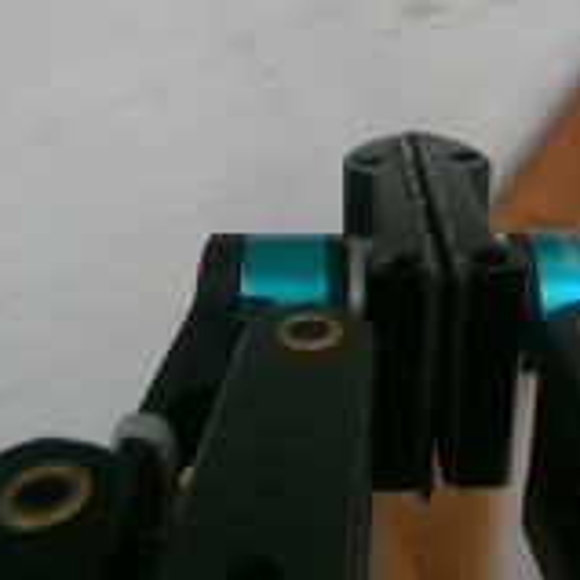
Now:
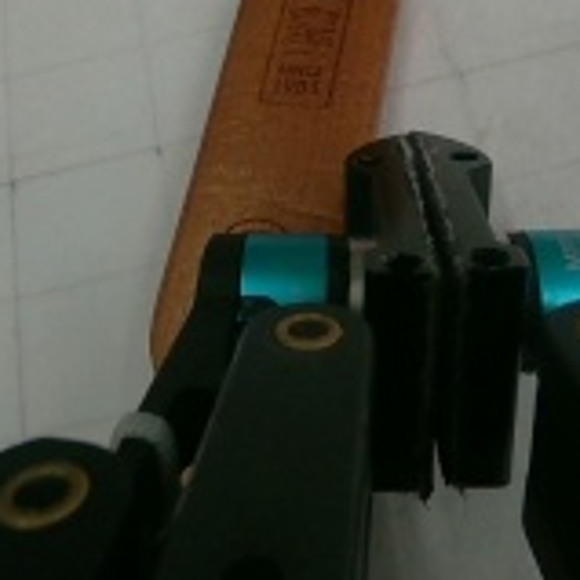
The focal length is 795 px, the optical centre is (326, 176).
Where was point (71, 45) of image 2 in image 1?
out of view
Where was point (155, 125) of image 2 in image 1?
[49, 119]
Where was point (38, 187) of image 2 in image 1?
out of view
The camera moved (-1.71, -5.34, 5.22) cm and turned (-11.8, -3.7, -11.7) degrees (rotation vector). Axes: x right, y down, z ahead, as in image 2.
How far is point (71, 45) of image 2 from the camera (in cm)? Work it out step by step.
In image 1: out of view, so can't triangulate
Depth by eye ≈ 13.5 cm
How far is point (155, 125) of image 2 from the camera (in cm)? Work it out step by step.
In image 1: (49, 119)
Lens distortion: small
With the camera's turn undone = (49, 119) rotated by (11.8, 3.7, 11.7) degrees = (129, -99)
Shift in y = -99 − 125 = -224 px
Pixels from centre = -99 − 176 = -275 px
Depth = (focal length × move down − pixels from centre × move ahead) / shift = (795 × (-5.34) − (-275) × 5.22) / (-224) = (-4245.3 − (-1435.5)) / (-224) = -2809.8 / (-224) = 12.5 cm
